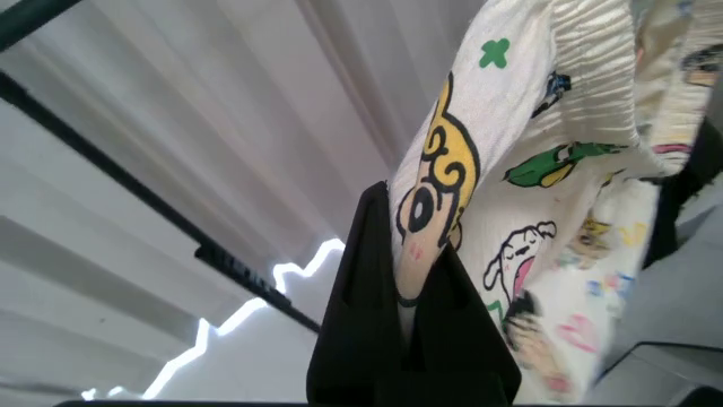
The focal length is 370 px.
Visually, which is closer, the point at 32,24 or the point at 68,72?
the point at 32,24

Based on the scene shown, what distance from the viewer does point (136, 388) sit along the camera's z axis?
4.542ft

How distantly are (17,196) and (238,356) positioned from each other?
808 mm

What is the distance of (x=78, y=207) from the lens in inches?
37.04

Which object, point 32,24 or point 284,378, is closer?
point 32,24

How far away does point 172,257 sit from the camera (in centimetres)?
115.9

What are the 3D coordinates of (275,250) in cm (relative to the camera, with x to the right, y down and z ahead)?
(-30.4, 15.8, 135.2)

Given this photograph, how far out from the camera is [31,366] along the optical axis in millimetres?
1174

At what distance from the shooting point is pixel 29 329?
1.087 m

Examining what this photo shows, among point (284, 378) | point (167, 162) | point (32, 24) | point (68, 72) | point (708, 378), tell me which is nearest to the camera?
point (32, 24)

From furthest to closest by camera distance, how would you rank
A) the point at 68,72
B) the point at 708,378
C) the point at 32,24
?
the point at 68,72 > the point at 708,378 > the point at 32,24

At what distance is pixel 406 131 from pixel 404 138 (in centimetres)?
2.6

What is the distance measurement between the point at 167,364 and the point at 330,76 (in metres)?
1.208

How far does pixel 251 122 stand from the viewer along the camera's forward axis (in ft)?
3.363

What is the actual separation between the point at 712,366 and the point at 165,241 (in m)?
1.314

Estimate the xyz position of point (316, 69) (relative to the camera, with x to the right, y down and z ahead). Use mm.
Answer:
(-112, -383, 1010)

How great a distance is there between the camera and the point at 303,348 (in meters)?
1.233

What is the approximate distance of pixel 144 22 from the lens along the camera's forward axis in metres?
0.784

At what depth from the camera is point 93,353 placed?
123.3 cm

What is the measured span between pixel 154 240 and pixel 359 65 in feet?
2.635

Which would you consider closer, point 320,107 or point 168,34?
point 168,34

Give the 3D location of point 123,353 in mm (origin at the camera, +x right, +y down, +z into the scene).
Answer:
(-825, 514, 1281)

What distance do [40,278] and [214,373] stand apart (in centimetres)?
61.3
